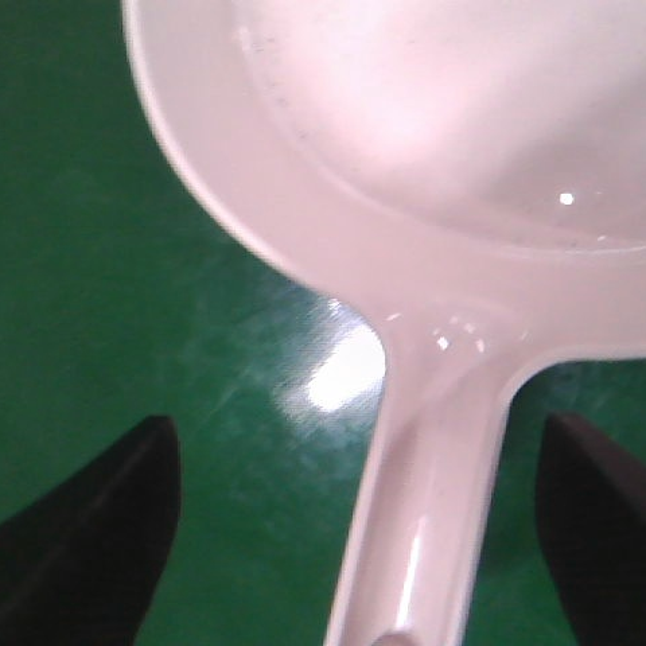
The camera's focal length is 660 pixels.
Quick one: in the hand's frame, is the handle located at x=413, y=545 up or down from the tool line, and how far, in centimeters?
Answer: down by 3.8 centimeters
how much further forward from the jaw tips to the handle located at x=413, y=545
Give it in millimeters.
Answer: 20 millimeters
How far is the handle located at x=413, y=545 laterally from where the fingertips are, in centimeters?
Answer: right by 1.1 centimeters
